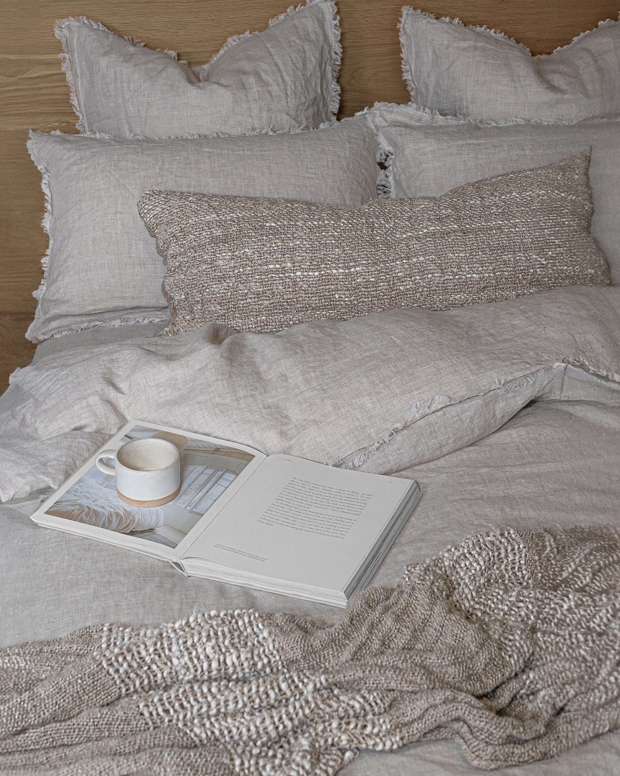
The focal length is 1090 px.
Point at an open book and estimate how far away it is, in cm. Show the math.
Pixel: (245, 517)
Edges: (50, 498), (397, 532)
Size in pixels = √((397 - 50)² + (532 - 498)²) = 349 px
True size ≈ 53.1 cm
Depth = focal length · true size / size in pixels = 1090 · 53.1 / 349 = 165.8 cm
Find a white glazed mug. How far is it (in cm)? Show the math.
Pixel: (144, 471)
Edges: (95, 458), (180, 480)
Size in pixels = √((180 - 95)² + (480 - 458)²) = 88 px
True size ≈ 13.5 cm
Depth = focal length · true size / size in pixels = 1090 · 13.5 / 88 = 167.2 cm
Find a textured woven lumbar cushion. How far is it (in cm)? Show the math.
Pixel: (370, 250)
Edges: (169, 266), (587, 231)
Size in pixels = √((587 - 169)² + (266 - 231)²) = 419 px
True size ≈ 81.1 cm
Depth = focal length · true size / size in pixels = 1090 · 81.1 / 419 = 211.0 cm
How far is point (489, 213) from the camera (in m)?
2.157
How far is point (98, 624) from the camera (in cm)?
149.2
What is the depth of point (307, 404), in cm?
179.1
